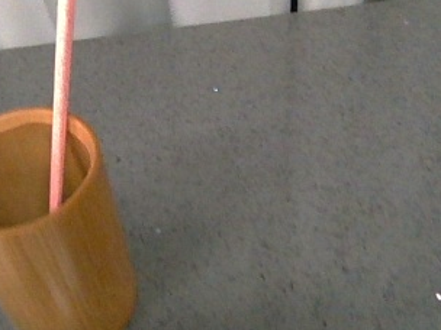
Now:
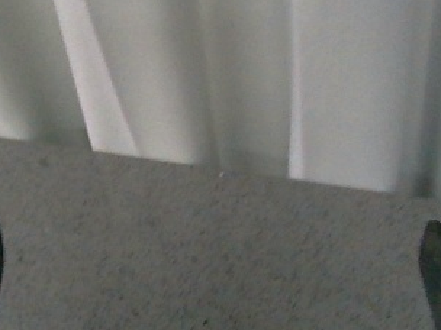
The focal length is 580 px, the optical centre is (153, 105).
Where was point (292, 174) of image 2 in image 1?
out of view
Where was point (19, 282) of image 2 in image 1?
out of view
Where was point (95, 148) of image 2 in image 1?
out of view
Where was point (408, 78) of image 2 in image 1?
out of view
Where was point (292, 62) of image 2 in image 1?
out of view
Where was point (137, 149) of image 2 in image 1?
out of view
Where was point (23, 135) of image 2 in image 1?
out of view
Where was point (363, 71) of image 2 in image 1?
out of view
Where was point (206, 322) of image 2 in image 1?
out of view
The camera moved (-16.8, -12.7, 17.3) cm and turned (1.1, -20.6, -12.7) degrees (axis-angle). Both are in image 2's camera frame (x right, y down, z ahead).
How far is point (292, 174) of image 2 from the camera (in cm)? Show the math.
Same point in image 1: out of view, so can't triangulate
Depth by eye ≈ 48.7 cm
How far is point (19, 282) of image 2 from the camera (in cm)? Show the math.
Same point in image 1: out of view, so can't triangulate
Depth by eye ≈ 44.6 cm
